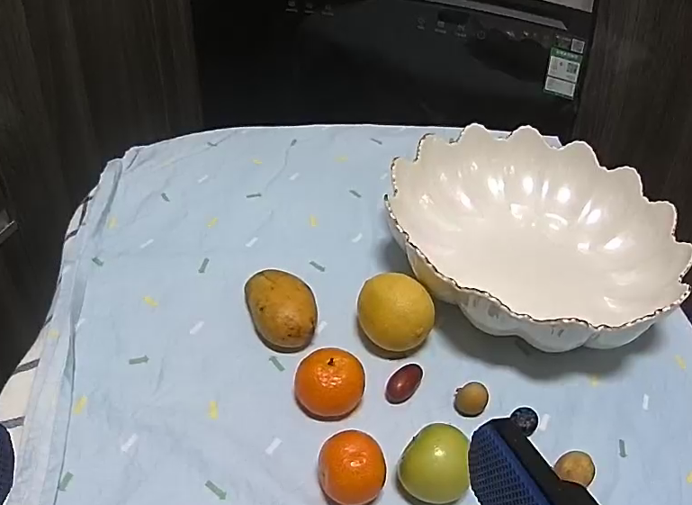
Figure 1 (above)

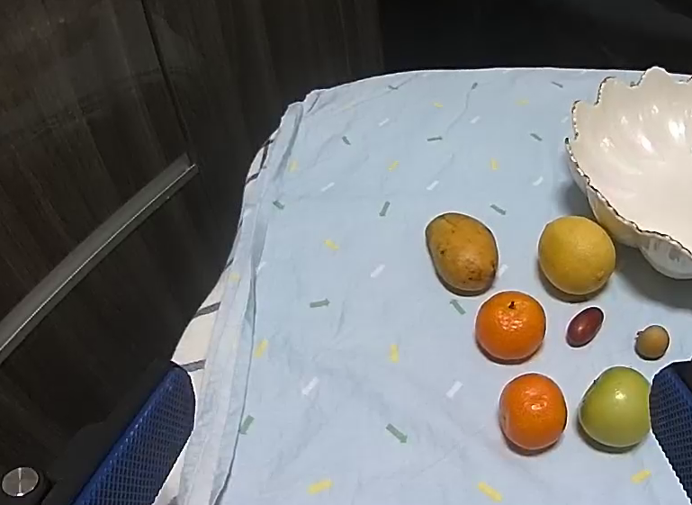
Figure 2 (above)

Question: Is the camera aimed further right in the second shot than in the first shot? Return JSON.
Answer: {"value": "no"}

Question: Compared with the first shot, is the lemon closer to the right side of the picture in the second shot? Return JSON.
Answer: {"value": "yes"}

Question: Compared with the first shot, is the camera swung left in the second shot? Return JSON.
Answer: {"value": "yes"}

